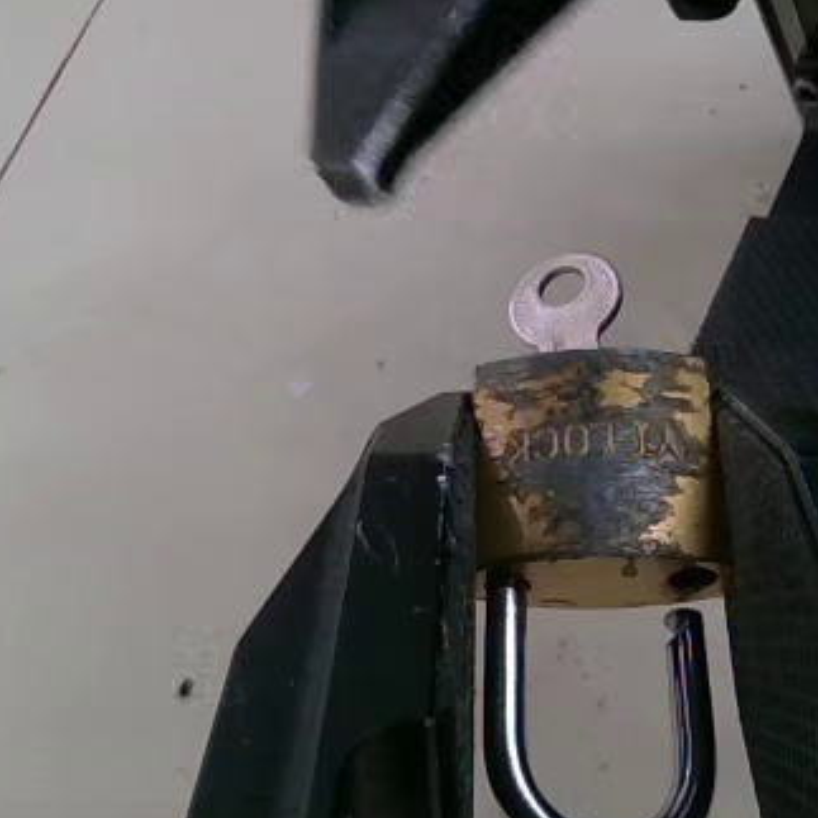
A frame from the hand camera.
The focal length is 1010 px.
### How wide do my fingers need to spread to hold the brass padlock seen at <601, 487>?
2.1 cm.

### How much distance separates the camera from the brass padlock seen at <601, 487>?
8.9 cm.

